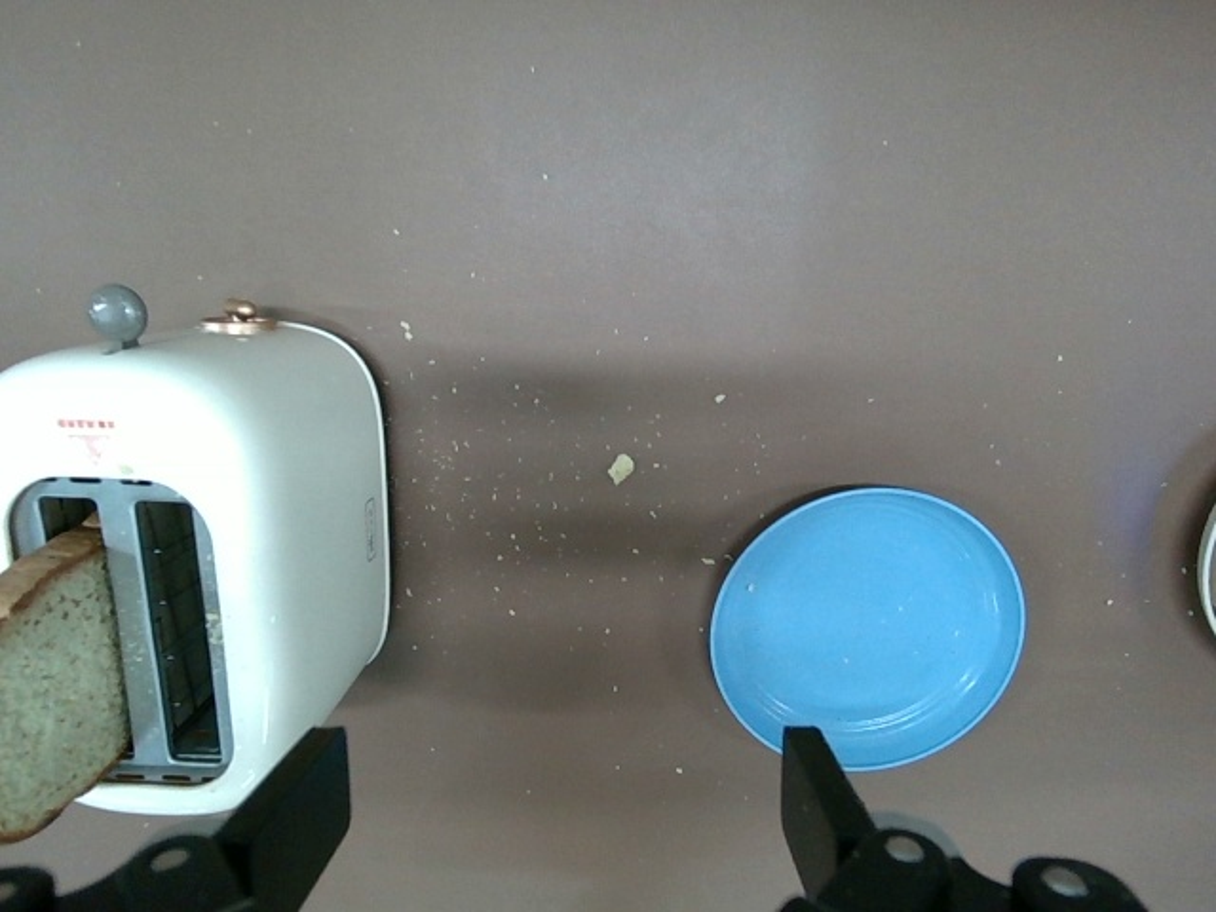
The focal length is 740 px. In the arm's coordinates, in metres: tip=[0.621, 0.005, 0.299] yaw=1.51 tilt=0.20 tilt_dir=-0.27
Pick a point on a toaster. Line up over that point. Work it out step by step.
Toaster: pixel (221, 445)
Where the gripper would land: (617, 426)
Error right in the image ≈ -0.158 m
Error up in the image ≈ 0.031 m (measured parallel to the ground, though from here the point appears below the landing spot)
Image right, in the arm's axes = (cos(yaw), sin(yaw)) = (cos(1.51), sin(1.51)) = (0.061, 0.998)
Image up, in the arm's axes = (-sin(yaw), cos(yaw)) = (-0.998, 0.061)
Move = error right × image right + error up × image up = -0.158 × (0.061, 0.998) + 0.031 × (-0.998, 0.061) = (-0.041, -0.156) m
Goal = tip + move = (0.621, 0.005) + (-0.041, -0.156) = (0.580, -0.151) m
Distance to move = √((-0.041)² + (-0.156)²) = 0.161 m
Lined up before the move (within 0.02 m)? 0.161 ≥ 0.02, so no
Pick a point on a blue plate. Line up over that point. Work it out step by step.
Blue plate: pixel (867, 626)
Where the gripper would land: (617, 426)
Error right in the image ≈ 0.162 m
Error up in the image ≈ -0.135 m
Image right, in the arm's axes = (cos(yaw), sin(yaw)) = (cos(1.51), sin(1.51)) = (0.061, 0.998)
Image up, in the arm's axes = (-sin(yaw), cos(yaw)) = (-0.998, 0.061)
Move = error right × image right + error up × image up = 0.162 × (0.061, 0.998) + (-0.135) × (-0.998, 0.061) = (0.145, 0.153) m
Goal = tip + move = (0.621, 0.005) + (0.145, 0.153) = (0.766, 0.158) m
Distance to move = √(0.145² + 0.153²) = 0.211 m
Lined up before the move (within 0.02 m)? 0.211 ≥ 0.02, so no
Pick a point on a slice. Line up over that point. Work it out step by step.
Slice: pixel (65, 730)
Where the gripper would land: (617, 426)
Error right in the image ≈ -0.225 m
Error up in the image ≈ -0.082 m
Image right, in the arm's axes = (cos(yaw), sin(yaw)) = (cos(1.51), sin(1.51)) = (0.061, 0.998)
Image up, in the arm's axes = (-sin(yaw), cos(yaw)) = (-0.998, 0.061)
Move = error right × image right + error up × image up = -0.225 × (0.061, 0.998) + (-0.082) × (-0.998, 0.061) = (0.068, -0.230) m
Goal = tip + move = (0.621, 0.005) + (0.068, -0.230) = (0.689, -0.225) m
Distance to move = √(0.068² + (-0.230)²) = 0.240 m
Lined up before the move (within 0.02 m)? 0.240 ≥ 0.02, so no
